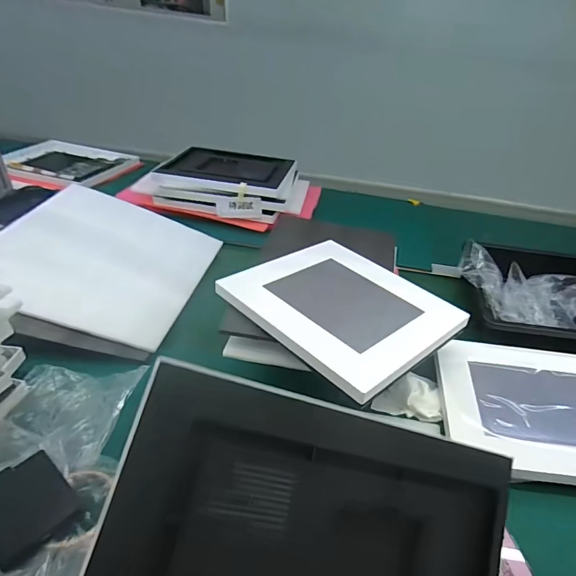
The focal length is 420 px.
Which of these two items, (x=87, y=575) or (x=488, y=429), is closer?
(x=87, y=575)

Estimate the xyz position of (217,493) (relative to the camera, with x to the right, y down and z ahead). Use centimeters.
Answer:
(-4.1, 12.5, 25.3)

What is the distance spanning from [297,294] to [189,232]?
1.356ft

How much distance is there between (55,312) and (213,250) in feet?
1.30

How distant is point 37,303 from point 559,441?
2.367ft

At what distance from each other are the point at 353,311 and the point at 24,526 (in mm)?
467

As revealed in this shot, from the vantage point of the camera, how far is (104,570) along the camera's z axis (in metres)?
0.23

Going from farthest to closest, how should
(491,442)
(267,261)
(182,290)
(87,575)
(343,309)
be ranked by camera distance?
(182,290)
(267,261)
(343,309)
(491,442)
(87,575)

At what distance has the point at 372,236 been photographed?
33.45 inches

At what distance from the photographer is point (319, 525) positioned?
0.991ft

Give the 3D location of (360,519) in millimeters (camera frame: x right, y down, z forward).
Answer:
(57, 179, 305)

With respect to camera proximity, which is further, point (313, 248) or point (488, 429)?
point (313, 248)

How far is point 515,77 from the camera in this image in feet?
4.05

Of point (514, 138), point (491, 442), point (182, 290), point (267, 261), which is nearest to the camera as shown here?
point (491, 442)

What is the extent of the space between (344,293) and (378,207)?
31.77 inches

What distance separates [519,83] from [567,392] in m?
1.02

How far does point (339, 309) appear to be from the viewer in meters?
0.62

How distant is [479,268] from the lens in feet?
2.47

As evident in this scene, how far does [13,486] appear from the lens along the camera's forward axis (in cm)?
51.2

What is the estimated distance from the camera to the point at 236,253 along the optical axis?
961mm

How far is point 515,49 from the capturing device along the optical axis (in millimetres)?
1214

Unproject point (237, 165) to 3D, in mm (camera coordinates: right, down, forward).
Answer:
(-114, -299, 1109)

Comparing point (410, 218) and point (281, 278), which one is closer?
point (281, 278)
